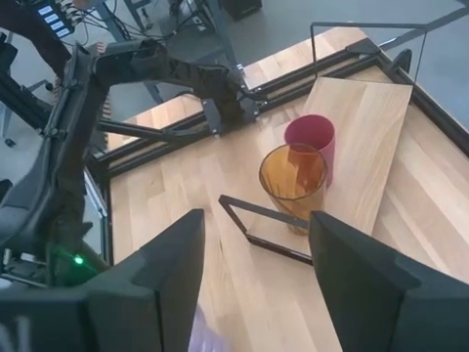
The tall amber translucent tumbler at pixel [293, 167] on the left side of the tool?
No.
Robot self-check: advance 31 centimeters in gripper direction; still short of the red cup at pixel [311, 130]?
Yes.
Tell me the sideways distance I'd have to cover to line up with the red cup at pixel [311, 130]. [centimeters]
Probably 11.8 centimeters to the right.
Give me the depth of the tall amber translucent tumbler at pixel [293, 167]. [centimeters]
Maybe 48.2 centimeters.
